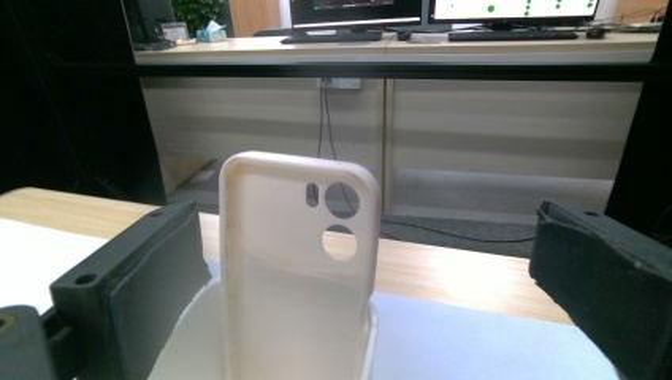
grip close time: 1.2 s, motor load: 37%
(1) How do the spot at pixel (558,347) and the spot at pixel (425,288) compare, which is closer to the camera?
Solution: spot at pixel (558,347)
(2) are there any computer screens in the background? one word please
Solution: yes
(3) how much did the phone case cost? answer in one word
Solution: unknown
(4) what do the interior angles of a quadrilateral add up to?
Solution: they add up to 360 degrees.
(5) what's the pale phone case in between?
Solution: the phone case is between the two dark gripper fingers.
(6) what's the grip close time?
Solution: 1.2 s
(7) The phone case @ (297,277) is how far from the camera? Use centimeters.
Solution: 18
